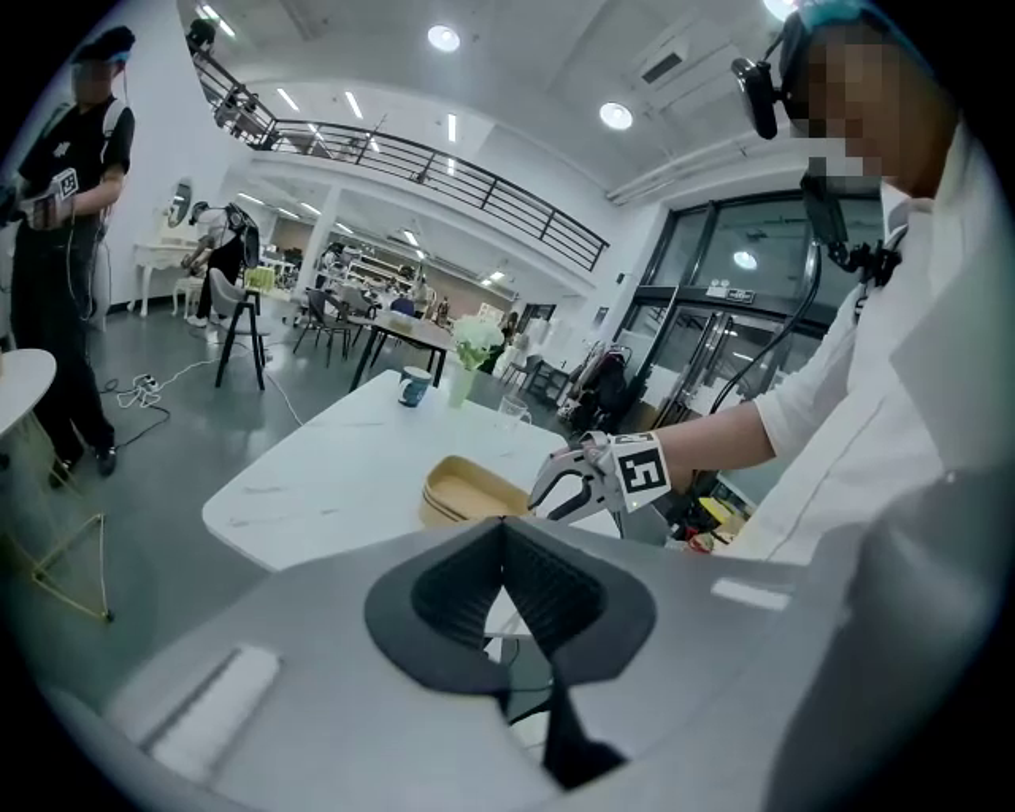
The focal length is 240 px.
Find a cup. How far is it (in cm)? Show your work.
Pixel: (414, 384)
Edge pixels: (407, 404), (419, 368)
Span in the image = √((419 - 407)² + (404 - 368)²) = 38 px
Physical span ≈ 9.8 cm
Distance = focal length × physical span / span in the image = 240 × 9.8 / 38 = 61.9 cm
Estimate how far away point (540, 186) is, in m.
2.96
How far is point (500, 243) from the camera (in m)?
3.26
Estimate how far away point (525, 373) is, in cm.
400.0
